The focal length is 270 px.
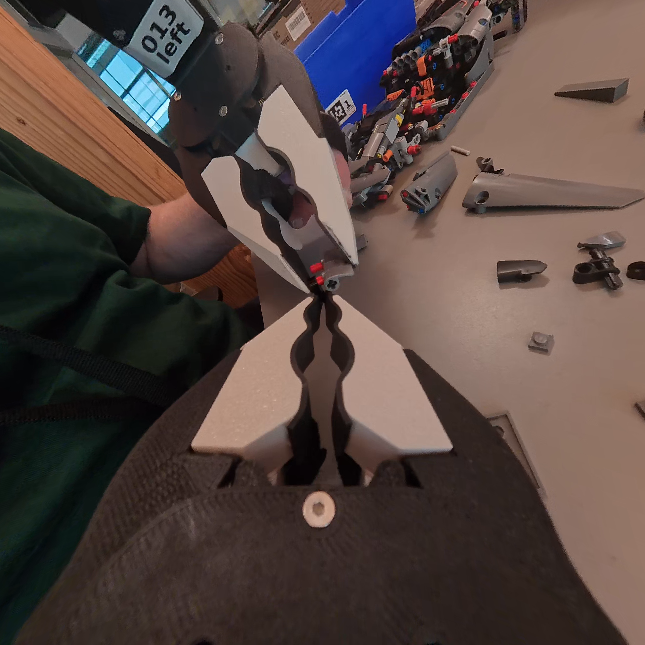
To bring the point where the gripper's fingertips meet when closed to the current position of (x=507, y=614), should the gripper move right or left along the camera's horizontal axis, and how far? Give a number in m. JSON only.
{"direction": "right", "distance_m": 0.026}

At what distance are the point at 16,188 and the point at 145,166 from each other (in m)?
0.474

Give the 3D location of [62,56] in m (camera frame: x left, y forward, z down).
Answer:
(3.579, 3.732, -3.672)

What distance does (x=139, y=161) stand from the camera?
0.589 metres

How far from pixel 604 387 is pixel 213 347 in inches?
10.04

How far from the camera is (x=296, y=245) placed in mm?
195

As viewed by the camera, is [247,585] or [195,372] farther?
[195,372]

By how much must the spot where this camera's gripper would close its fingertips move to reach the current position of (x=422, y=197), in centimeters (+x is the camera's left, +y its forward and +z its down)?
(-7.7, 5.7, -8.2)

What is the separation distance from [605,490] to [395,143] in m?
0.287

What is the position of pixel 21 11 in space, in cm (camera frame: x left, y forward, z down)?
(378.5, 340.4, -391.1)

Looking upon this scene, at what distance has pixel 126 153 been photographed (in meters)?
0.564

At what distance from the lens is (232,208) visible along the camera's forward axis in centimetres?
15.5

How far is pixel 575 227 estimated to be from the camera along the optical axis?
15.2cm

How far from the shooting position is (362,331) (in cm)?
10.3

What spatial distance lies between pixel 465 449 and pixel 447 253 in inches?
6.38

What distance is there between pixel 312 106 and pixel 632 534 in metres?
0.214

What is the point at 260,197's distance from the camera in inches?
6.49

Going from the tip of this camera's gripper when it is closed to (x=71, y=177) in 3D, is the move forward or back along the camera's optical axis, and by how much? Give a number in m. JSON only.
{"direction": "forward", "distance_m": 0.132}

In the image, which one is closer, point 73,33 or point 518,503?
point 518,503

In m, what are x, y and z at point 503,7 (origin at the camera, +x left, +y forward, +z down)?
(-0.187, 0.280, -0.325)

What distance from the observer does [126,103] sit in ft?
14.507

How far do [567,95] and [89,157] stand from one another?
734 mm

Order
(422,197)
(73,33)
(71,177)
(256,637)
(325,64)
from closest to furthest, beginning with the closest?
(256,637)
(422,197)
(71,177)
(325,64)
(73,33)

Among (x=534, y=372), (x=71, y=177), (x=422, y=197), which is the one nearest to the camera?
(x=534, y=372)

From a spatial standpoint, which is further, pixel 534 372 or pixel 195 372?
pixel 195 372

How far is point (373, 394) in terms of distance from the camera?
7.8 cm

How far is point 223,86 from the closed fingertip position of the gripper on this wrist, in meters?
0.131
